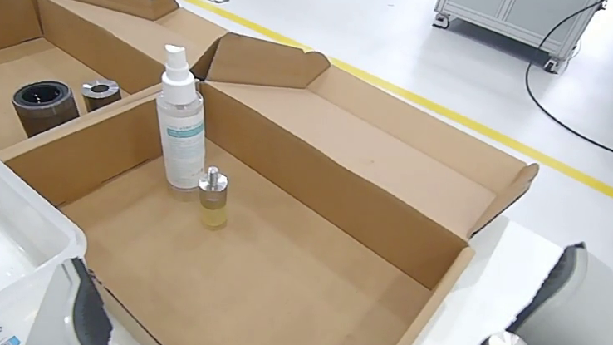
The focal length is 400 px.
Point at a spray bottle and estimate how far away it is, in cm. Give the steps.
Location: (182, 131)
Edge pixels: (159, 119), (203, 117)
Size in pixels = √((203 - 159)² + (119 - 117)²) = 44 px
Actual size ≈ 3.8 cm
Distance from the camera = focal length · actual size / size in pixels = 400 · 3.8 / 44 = 34.5 cm
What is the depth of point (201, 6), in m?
2.28
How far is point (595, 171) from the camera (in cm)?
170.7
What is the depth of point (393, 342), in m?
0.33
